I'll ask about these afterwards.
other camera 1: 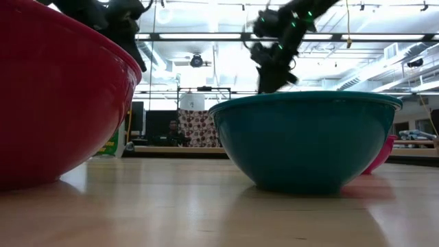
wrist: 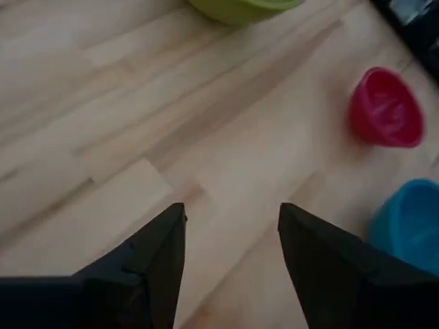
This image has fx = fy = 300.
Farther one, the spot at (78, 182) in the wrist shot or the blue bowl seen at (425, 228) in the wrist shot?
the blue bowl seen at (425, 228) in the wrist shot
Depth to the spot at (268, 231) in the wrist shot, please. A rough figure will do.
311 mm
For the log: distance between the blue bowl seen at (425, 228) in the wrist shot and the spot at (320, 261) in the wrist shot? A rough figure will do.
379 mm
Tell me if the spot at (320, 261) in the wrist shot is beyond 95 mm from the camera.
no
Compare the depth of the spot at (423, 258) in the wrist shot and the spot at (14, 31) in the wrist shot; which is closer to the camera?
the spot at (14, 31) in the wrist shot
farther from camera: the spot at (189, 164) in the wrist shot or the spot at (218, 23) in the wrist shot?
the spot at (218, 23) in the wrist shot
